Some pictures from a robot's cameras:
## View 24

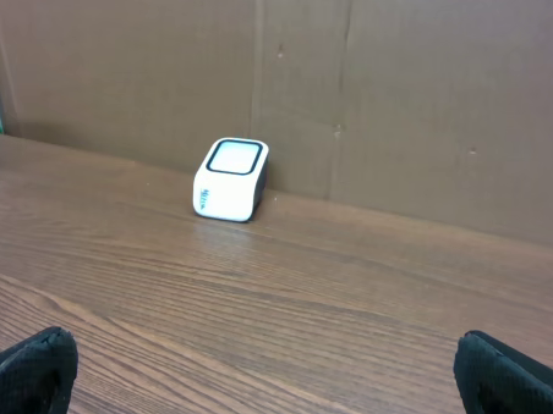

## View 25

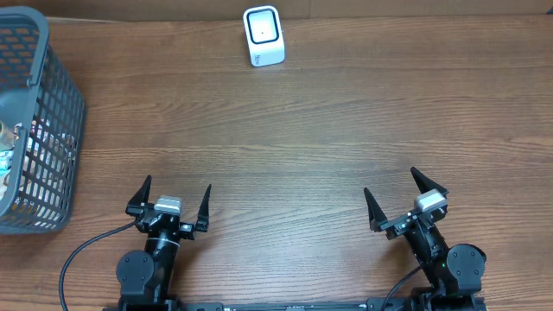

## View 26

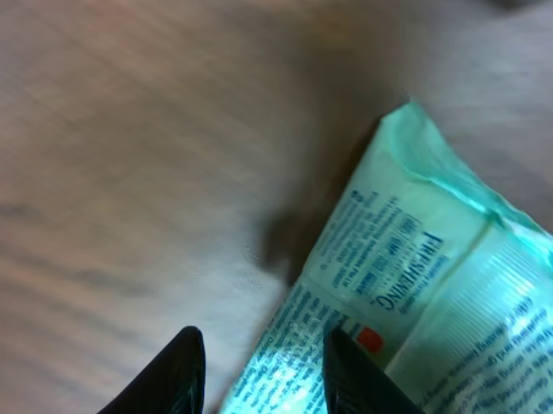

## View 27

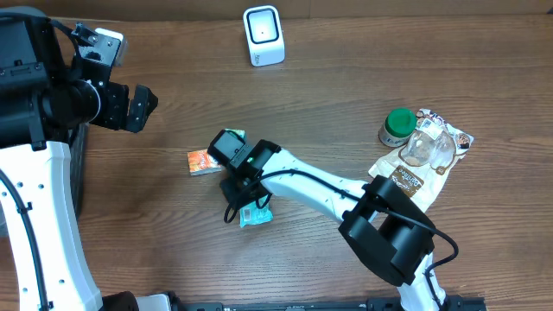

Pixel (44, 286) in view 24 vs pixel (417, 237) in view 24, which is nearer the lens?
pixel (44, 286) in view 24

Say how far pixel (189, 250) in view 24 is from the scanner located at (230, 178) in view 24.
approx. 12.2 cm

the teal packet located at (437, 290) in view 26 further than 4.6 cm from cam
yes

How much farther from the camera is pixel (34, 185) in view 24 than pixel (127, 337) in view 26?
50.8 cm

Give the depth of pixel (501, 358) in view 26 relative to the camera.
approx. 9.2 cm

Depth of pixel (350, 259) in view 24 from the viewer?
approx. 49.2 cm

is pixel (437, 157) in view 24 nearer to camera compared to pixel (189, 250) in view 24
no

